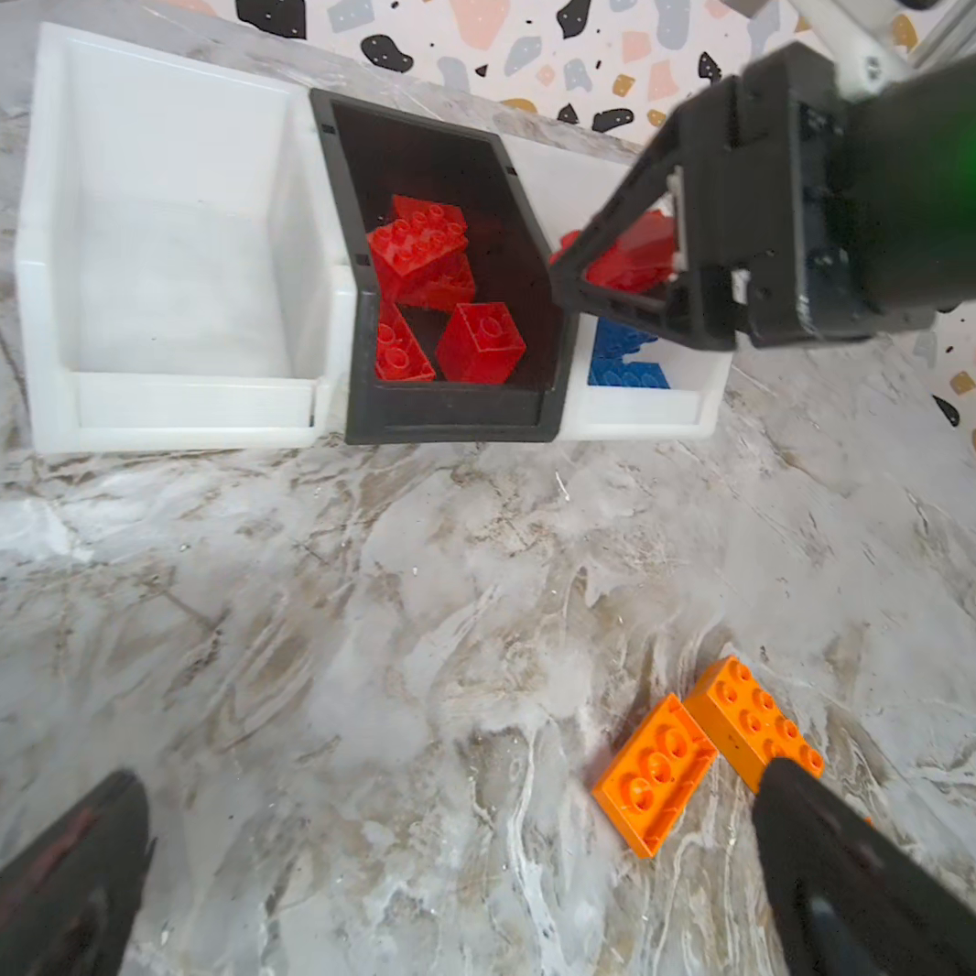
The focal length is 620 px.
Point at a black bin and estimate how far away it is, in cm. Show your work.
Pixel: (390, 154)
Opposite edges: (434, 121), (466, 440)
Size in the image = sqrt((466 - 434)^2 + (440 - 121)^2) = 321 px
True size: about 18.4 cm
Depth = focal length * true size / size in the image = 620 * 18.4 / 321 = 35.5 cm
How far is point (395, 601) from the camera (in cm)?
28.4
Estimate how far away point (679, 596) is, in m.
0.353
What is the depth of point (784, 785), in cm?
8.6
